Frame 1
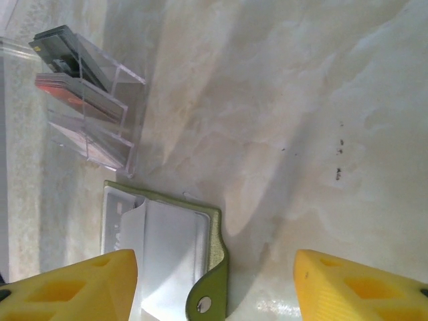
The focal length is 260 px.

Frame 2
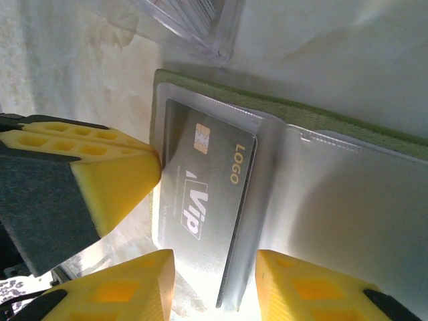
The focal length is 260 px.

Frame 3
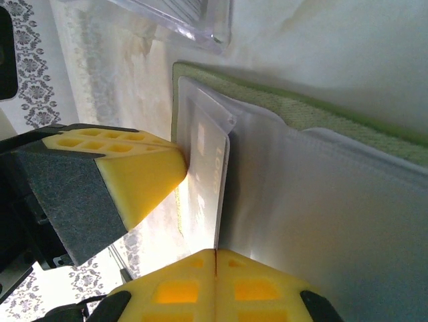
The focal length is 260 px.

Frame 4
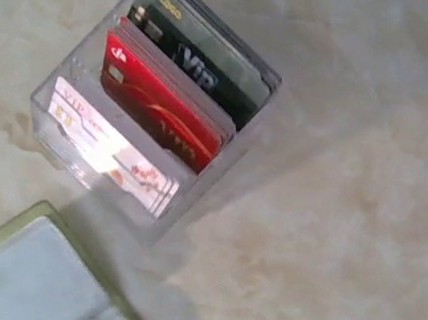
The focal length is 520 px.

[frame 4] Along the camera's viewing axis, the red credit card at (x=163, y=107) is 0.29m out.
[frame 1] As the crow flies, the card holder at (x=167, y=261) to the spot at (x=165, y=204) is 0.04m.
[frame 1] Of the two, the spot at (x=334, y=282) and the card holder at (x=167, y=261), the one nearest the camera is the spot at (x=334, y=282).
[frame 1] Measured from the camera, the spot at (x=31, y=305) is 0.06m away.
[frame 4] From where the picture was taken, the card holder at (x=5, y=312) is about 0.32m away.
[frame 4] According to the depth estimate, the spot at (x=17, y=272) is 0.32m from the camera.
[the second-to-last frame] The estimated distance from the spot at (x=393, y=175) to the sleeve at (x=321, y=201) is 0.02m.
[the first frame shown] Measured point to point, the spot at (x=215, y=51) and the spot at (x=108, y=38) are 0.18m apart.
